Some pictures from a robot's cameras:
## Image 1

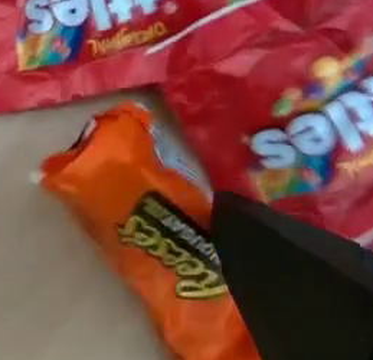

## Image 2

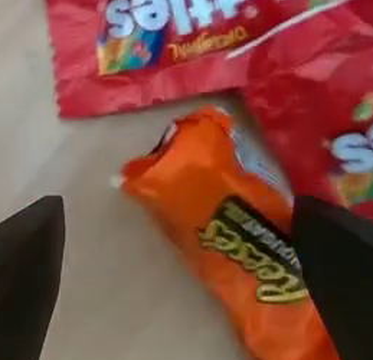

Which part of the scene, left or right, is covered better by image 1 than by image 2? Right.
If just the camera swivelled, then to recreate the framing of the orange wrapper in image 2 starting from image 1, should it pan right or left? Left.
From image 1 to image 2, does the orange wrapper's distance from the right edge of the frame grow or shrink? Shrink.
